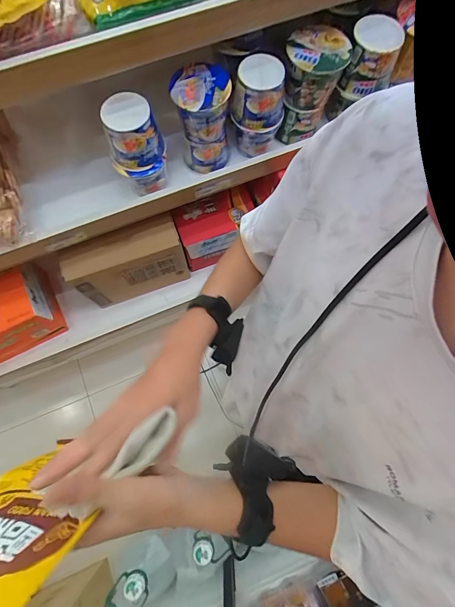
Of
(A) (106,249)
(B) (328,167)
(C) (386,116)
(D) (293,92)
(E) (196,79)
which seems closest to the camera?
(C) (386,116)

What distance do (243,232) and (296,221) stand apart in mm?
114

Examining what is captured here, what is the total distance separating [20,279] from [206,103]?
73.9 cm

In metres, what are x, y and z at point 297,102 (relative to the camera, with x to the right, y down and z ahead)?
(0.175, -0.500, 0.800)

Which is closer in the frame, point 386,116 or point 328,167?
point 386,116

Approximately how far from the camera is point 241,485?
336mm

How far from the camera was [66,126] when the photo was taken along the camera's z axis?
864 mm

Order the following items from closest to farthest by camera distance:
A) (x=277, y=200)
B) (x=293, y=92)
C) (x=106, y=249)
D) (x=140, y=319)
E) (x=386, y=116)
(x=386, y=116) < (x=277, y=200) < (x=293, y=92) < (x=106, y=249) < (x=140, y=319)

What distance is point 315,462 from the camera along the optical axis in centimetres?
43.1

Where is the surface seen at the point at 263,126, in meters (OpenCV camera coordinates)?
(0.088, -0.433, 0.784)

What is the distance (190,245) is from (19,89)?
559 mm

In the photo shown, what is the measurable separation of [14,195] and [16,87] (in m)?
0.269

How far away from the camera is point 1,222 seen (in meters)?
0.734

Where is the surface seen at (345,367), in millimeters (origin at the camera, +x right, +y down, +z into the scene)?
(106, 58, 288)

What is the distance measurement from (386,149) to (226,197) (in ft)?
2.712

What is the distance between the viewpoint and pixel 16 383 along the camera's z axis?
5.150 feet

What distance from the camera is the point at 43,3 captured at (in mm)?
540

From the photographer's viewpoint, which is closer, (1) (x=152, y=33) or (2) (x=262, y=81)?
(1) (x=152, y=33)

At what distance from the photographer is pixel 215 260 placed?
1.200 metres

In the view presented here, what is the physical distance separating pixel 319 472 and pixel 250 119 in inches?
29.45

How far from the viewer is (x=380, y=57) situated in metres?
0.726

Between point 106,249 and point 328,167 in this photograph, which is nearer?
point 328,167

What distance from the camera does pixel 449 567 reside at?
8.72 inches
